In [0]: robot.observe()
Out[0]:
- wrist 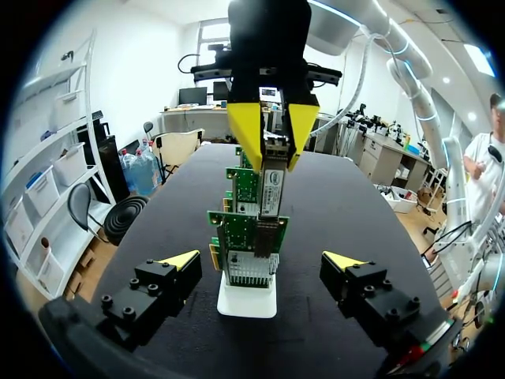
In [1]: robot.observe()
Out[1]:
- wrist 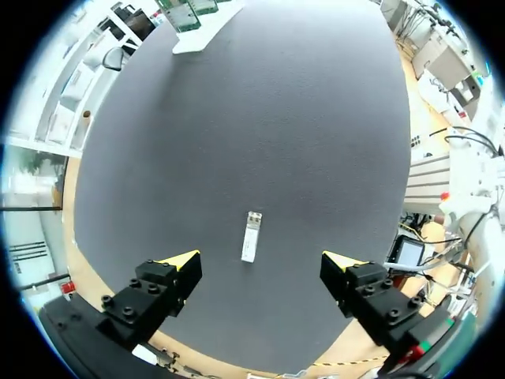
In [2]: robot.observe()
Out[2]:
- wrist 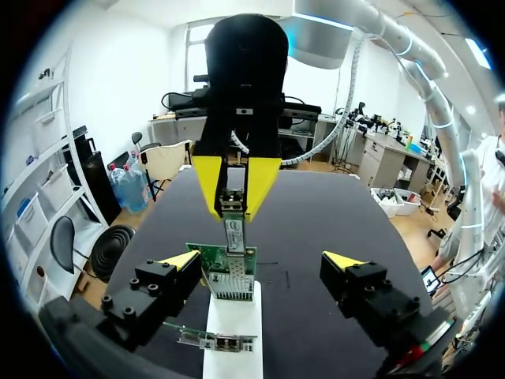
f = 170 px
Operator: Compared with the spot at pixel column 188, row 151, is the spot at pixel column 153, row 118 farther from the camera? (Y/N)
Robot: Y
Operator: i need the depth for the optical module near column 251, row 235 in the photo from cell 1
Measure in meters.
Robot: Roughly 0.177m.
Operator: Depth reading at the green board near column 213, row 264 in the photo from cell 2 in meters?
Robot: I'd estimate 0.152m.
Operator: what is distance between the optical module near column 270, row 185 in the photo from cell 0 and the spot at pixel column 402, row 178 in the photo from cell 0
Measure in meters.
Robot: Somewhere around 2.579m.
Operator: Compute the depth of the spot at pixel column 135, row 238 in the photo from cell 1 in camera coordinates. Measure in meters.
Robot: The spot at pixel column 135, row 238 in the photo from cell 1 sits about 0.197m away.
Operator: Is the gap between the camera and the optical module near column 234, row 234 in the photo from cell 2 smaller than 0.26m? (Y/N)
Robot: Y
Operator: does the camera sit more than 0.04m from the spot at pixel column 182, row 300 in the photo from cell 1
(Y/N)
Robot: Y
